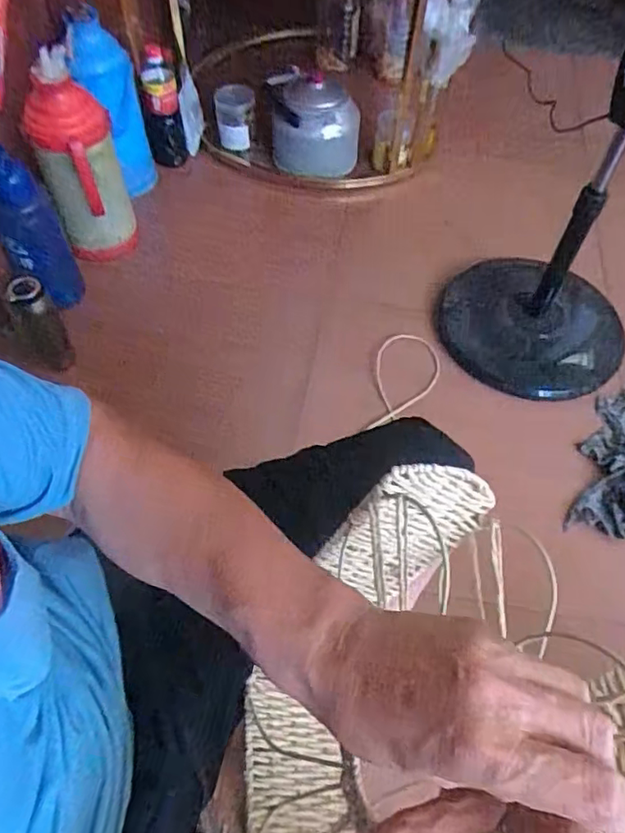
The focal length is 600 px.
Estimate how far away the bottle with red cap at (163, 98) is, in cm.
136.0
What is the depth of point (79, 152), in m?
1.095
